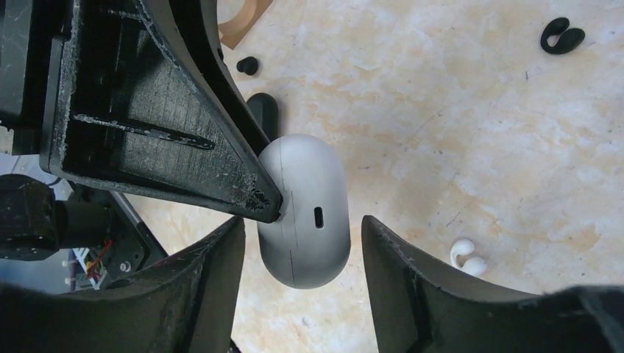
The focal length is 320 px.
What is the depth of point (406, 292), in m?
0.082
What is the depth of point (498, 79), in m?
0.253
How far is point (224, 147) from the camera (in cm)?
12.0
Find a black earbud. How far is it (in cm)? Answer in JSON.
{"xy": [572, 36], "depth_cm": 22.5}
